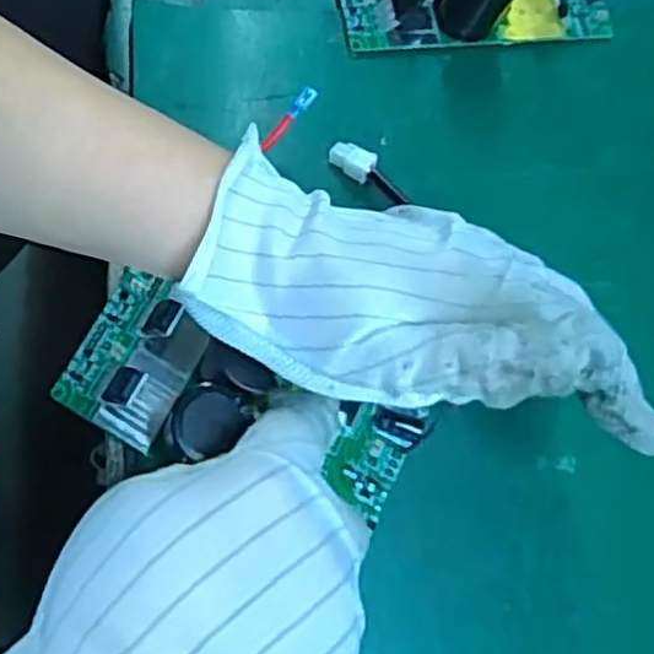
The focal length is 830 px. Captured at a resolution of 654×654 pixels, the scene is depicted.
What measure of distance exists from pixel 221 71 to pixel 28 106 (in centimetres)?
16.2

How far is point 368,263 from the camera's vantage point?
25.9cm

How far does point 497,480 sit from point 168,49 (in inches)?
9.48

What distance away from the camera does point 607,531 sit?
38.7cm

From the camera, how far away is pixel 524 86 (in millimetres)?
432

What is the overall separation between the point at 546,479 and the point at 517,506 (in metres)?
0.018

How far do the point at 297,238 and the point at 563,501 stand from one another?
184mm

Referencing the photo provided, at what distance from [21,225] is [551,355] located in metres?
0.172

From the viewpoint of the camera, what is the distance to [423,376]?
9.74 inches

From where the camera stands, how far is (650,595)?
0.385m

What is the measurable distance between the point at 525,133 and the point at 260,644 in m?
0.296

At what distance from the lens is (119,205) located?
26.0 cm

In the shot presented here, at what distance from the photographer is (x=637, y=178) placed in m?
0.443

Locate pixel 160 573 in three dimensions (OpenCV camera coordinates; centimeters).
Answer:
(-4.2, 5.8, 20.7)

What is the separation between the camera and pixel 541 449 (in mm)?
383

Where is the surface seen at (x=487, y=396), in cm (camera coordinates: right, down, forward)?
(4.1, 1.7, 24.6)

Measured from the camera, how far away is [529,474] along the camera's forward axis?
379 mm

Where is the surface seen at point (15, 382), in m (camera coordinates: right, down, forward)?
(-0.391, 0.070, 1.003)
